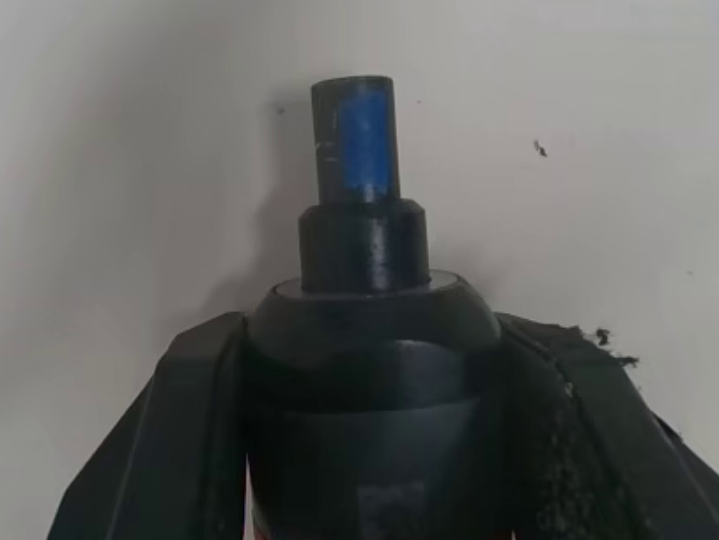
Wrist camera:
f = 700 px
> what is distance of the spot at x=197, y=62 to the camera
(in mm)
100 millimetres.
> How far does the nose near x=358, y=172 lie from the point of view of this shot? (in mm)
82 millimetres.
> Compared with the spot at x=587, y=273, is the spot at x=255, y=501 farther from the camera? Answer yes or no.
No.
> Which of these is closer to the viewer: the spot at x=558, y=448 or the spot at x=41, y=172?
The spot at x=558, y=448.
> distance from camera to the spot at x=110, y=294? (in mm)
103 millimetres.
